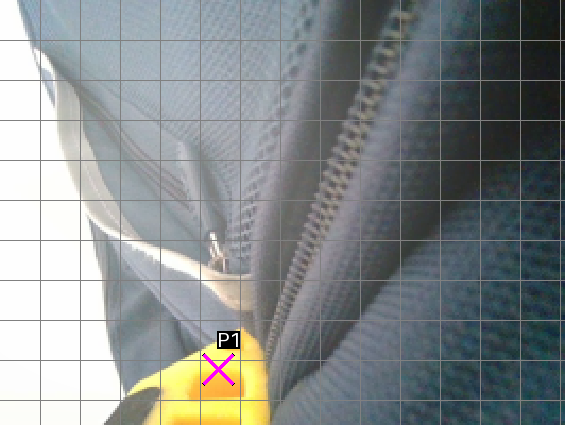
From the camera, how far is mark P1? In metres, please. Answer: 0.071
